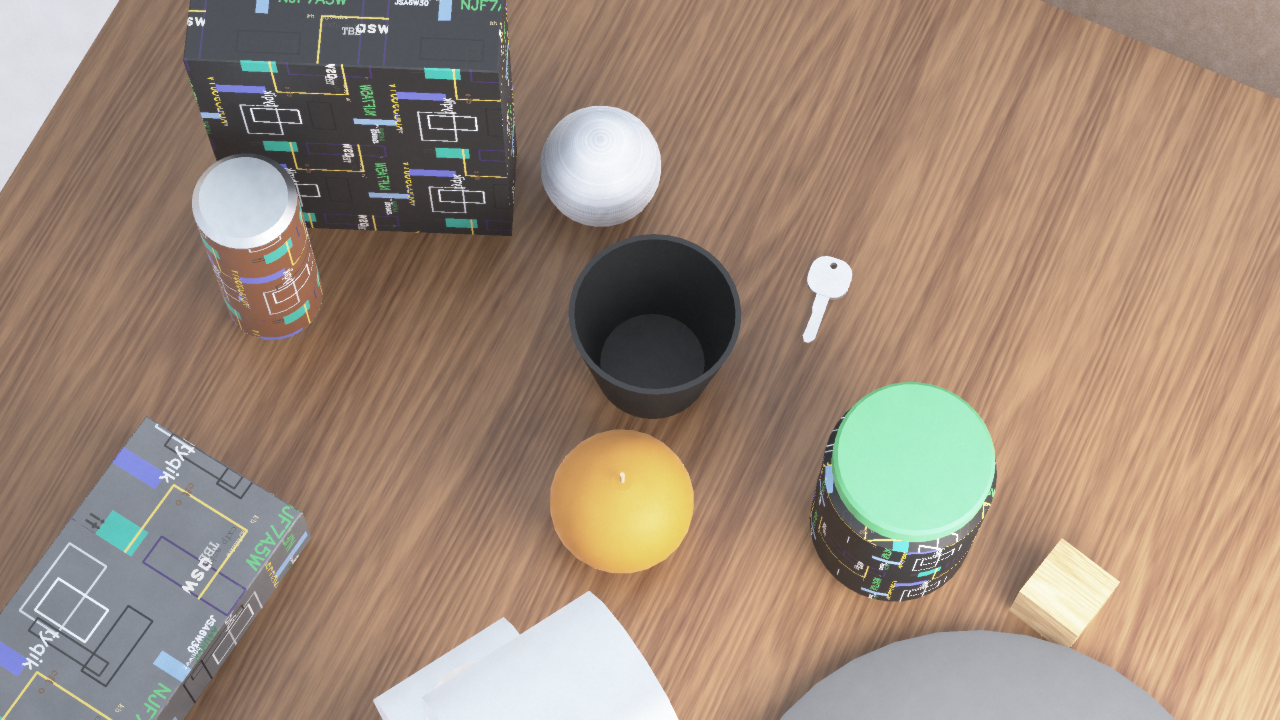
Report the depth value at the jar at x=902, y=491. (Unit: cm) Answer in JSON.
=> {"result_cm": 125}
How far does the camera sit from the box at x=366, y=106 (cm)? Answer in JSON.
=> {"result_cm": 127}
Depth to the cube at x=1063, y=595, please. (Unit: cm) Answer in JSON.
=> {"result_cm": 131}
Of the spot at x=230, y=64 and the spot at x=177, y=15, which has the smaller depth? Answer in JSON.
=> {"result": "spot at x=230, y=64"}
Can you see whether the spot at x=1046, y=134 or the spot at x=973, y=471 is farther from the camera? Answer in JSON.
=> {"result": "spot at x=1046, y=134"}
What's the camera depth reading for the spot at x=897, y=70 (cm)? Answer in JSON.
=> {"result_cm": 146}
